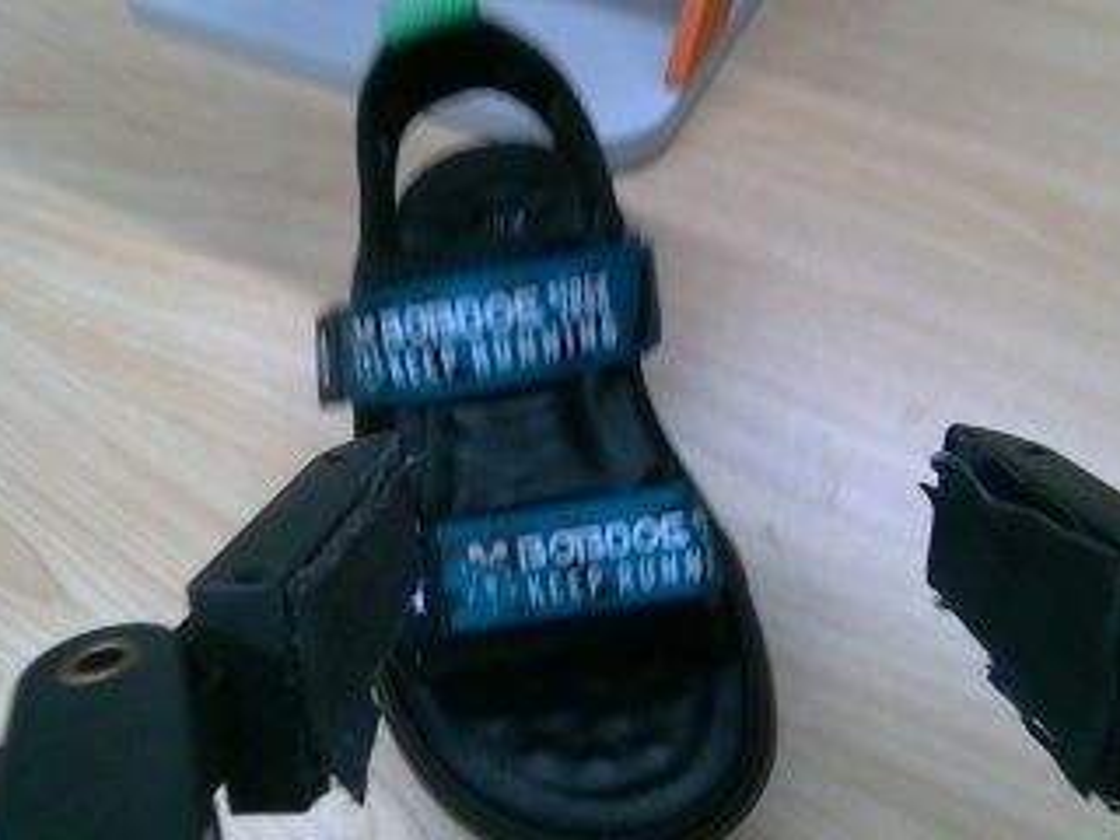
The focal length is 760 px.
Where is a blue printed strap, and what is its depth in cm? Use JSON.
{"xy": [533, 323], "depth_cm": 12.5}
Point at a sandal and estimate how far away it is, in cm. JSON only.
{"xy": [572, 684], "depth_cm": 14.3}
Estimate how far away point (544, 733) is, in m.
0.143
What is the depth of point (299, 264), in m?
0.243
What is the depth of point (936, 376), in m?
0.212
